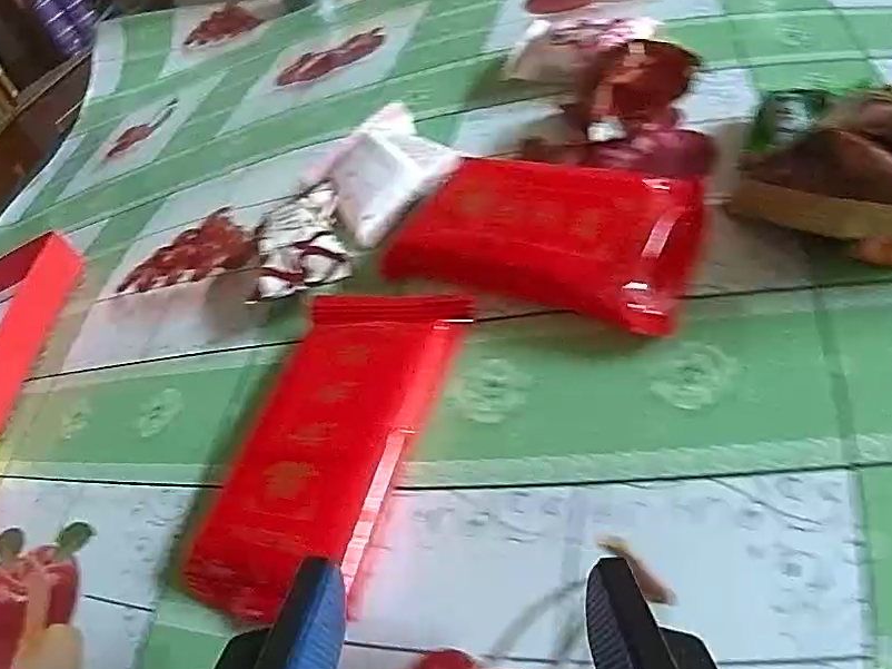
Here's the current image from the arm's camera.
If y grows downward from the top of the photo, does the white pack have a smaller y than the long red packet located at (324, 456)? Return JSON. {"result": "yes"}
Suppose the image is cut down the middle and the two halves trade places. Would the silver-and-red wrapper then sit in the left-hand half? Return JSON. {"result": "no"}
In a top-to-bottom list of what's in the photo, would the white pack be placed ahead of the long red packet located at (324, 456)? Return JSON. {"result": "yes"}
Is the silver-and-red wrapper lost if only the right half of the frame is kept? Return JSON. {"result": "yes"}
